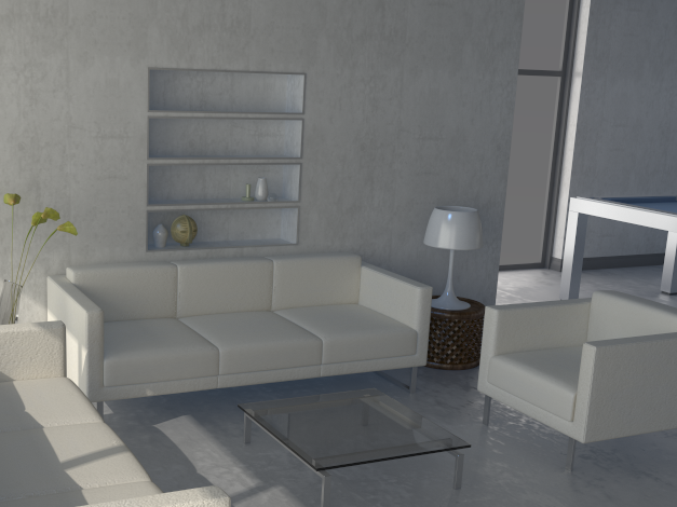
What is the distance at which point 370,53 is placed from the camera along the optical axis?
565cm

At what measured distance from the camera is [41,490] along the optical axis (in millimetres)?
2907

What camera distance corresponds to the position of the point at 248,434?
436 centimetres

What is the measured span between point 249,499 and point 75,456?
2.89 feet

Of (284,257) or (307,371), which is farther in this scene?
(284,257)

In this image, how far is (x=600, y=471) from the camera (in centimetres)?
432

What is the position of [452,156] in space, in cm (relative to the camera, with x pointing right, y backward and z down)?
(70, -607, -60)

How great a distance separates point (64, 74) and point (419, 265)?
2.50 meters

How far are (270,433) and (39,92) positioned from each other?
2.12 meters

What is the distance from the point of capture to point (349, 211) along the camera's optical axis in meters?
5.78

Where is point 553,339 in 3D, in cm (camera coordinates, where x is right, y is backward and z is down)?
(107, -491, 43)

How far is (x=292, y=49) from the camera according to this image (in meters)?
5.39

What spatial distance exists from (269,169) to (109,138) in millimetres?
1078

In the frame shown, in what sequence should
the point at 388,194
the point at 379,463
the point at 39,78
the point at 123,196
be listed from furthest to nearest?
the point at 388,194, the point at 123,196, the point at 39,78, the point at 379,463

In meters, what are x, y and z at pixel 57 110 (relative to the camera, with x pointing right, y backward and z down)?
(-1.43, -4.81, -0.73)

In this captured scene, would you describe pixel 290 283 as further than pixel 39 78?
Yes

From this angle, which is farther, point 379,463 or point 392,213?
point 392,213

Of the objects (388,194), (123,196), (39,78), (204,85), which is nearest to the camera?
(39,78)

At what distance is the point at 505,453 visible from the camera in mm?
4458

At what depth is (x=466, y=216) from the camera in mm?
5616

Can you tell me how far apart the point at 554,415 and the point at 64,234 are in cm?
261

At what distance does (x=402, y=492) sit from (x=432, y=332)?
1.83 metres

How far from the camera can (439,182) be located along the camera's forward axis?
606 cm
